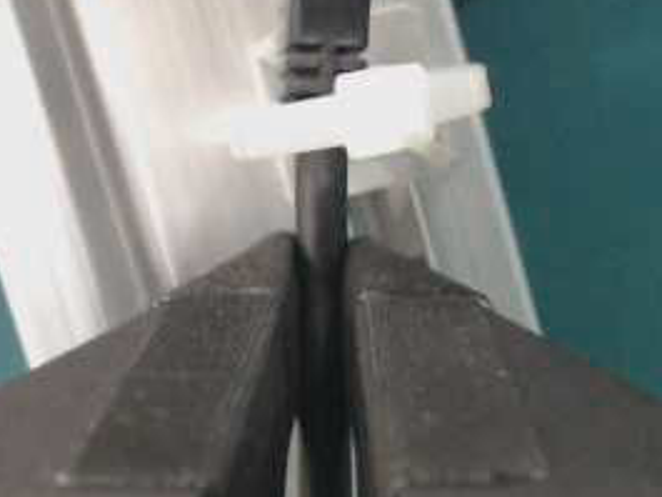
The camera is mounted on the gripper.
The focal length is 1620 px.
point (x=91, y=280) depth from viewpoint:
0.195 metres
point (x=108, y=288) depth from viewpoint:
0.196 metres
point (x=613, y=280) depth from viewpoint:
0.225 metres
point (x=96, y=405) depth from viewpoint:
0.102 metres
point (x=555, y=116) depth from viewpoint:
0.222 metres
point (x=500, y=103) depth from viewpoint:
0.221 metres
